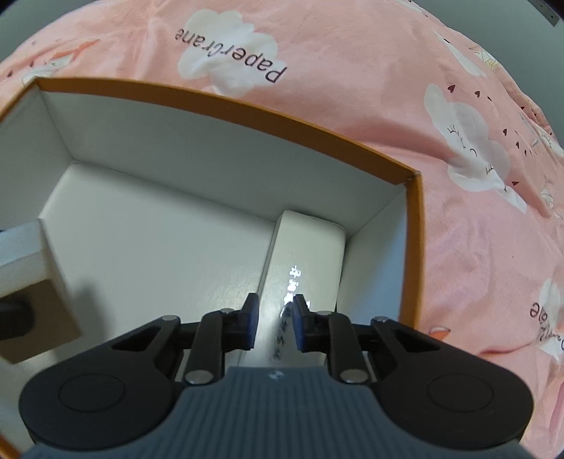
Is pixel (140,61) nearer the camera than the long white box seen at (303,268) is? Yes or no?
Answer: no
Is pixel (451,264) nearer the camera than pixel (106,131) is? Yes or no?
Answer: no
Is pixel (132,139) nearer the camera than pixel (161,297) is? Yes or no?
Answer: yes
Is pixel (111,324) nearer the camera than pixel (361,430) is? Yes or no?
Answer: no
